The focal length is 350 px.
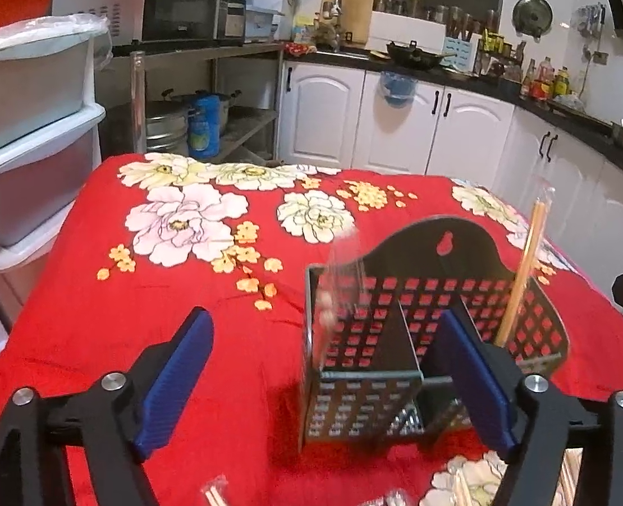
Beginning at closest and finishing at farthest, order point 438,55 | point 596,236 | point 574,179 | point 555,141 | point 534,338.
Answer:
point 534,338, point 596,236, point 574,179, point 555,141, point 438,55

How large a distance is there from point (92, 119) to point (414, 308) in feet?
1.964

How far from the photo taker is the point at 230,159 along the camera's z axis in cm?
137.2

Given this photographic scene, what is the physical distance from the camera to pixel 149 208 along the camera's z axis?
0.430 meters

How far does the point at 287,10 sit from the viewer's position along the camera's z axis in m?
1.686

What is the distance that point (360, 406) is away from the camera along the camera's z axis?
19.4 centimetres

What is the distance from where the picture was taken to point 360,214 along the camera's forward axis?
48.9 centimetres

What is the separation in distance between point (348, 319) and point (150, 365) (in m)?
0.174

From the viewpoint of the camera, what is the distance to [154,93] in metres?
1.161

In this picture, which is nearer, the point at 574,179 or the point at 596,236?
the point at 596,236

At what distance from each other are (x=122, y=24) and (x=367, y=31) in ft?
5.700

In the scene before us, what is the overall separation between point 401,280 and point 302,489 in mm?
163

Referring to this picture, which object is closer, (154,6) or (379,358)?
(379,358)

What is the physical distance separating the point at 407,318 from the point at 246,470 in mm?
163

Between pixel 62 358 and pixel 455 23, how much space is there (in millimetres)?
2415

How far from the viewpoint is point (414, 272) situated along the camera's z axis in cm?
22.1

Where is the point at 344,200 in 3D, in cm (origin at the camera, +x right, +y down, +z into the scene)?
(5.0, -7.8, 50.9)

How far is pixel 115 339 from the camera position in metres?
0.278

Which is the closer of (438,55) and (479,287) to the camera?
(479,287)

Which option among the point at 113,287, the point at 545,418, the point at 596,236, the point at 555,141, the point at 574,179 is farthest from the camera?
the point at 555,141

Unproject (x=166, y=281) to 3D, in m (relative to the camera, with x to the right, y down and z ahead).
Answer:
(-0.157, 0.032, 0.351)

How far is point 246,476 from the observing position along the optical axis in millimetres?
204

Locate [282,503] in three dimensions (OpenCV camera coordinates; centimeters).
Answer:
(-2.1, 17.2, 19.0)
